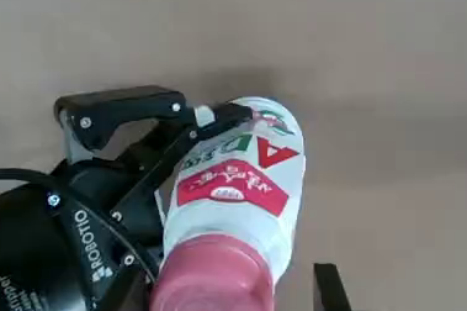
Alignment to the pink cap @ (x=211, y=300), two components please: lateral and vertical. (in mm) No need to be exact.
7 mm to the left and 3 mm down
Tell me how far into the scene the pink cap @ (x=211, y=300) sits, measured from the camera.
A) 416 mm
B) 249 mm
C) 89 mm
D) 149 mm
D
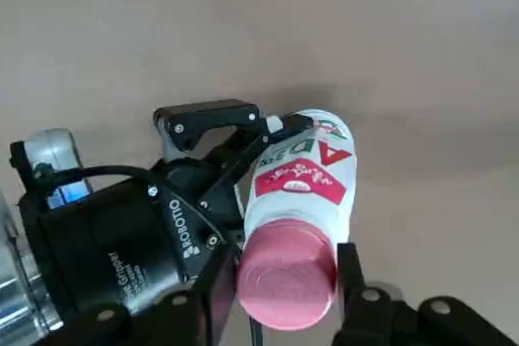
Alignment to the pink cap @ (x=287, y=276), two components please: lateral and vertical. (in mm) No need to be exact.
0 mm to the left and 4 mm down
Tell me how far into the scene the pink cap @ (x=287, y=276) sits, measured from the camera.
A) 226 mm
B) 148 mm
B
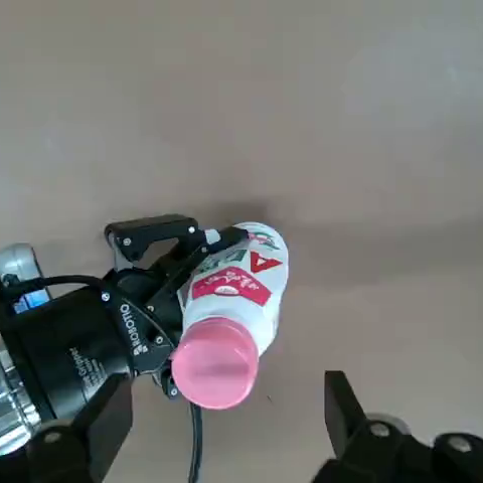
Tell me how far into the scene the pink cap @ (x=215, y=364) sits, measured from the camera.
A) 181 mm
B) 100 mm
A
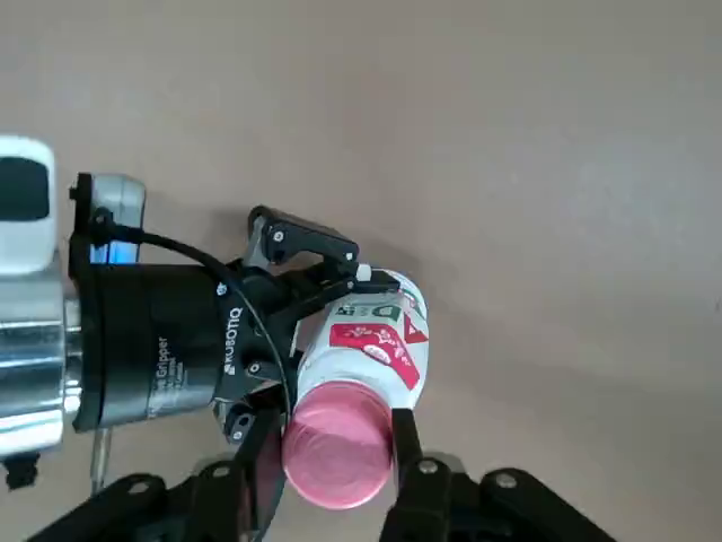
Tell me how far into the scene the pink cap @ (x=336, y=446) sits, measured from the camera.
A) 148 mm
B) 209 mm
A
